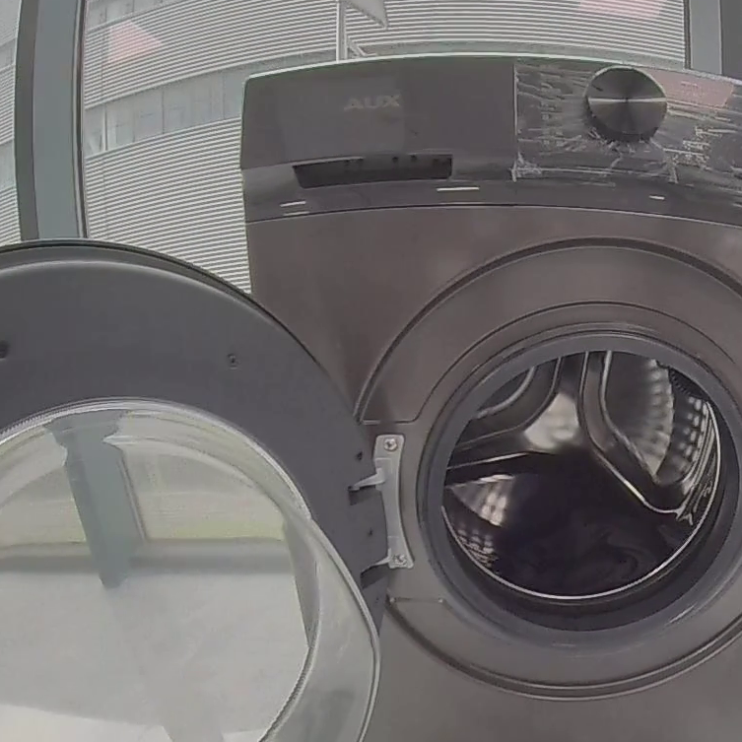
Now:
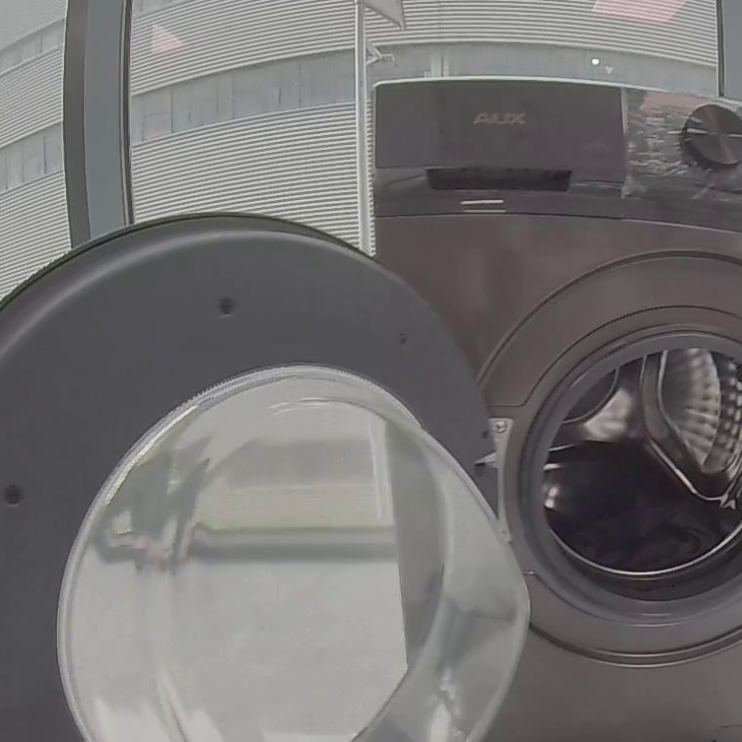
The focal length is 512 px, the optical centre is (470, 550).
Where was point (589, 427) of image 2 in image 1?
[530, 435]
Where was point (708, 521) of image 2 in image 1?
[650, 541]
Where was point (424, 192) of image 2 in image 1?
[293, 191]
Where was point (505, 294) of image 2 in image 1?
[386, 297]
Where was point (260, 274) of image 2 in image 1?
[43, 308]
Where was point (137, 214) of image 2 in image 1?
[93, 220]
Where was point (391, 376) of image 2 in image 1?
[220, 402]
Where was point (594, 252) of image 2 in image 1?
[485, 245]
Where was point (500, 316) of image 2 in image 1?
[382, 322]
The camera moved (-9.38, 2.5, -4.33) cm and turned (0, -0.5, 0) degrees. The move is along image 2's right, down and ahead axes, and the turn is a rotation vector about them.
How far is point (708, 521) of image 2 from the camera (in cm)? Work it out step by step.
Same point in image 1: (650, 541)
Lens distortion: too large to triangulate
Depth ≈ 63.4 cm
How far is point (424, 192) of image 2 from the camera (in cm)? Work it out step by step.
Same point in image 1: (293, 191)
Lens distortion: too large to triangulate
Depth ≈ 37.8 cm
